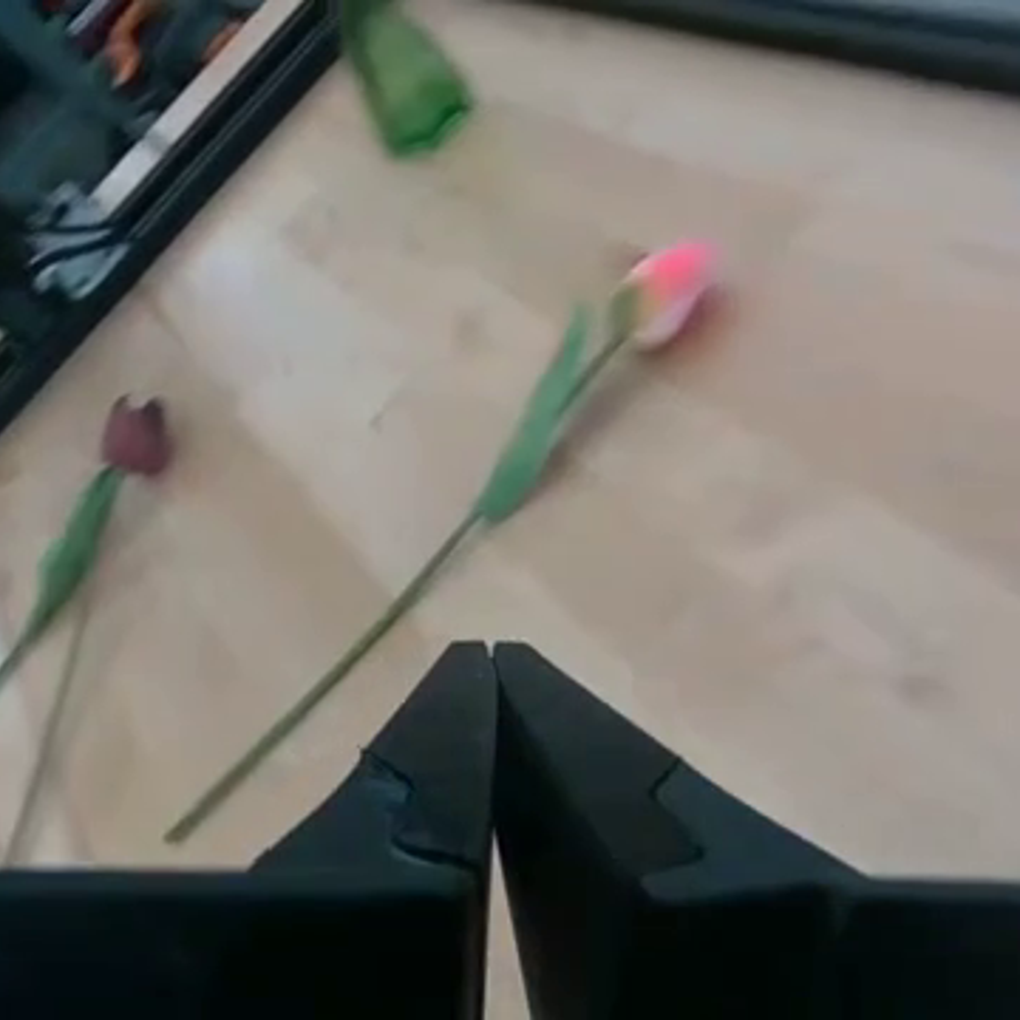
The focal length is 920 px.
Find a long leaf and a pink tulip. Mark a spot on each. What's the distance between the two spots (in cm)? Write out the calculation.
Long leaf: pixel (514, 477), depth ≈ 38.5 cm
Pink tulip: pixel (672, 279), depth ≈ 35.4 cm
Offset across the image ≈ 9.5 cm
Depth offset = 38.5 − 35.4 = 3.1 cm
Distance = √(offset across the image² + depth offset²) = √(9.5² + 3.1²) = 10.0 cm
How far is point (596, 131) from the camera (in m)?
0.47
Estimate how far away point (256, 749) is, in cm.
39.7
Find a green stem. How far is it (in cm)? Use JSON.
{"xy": [281, 726], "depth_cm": 39.5}
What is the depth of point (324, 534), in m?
0.44
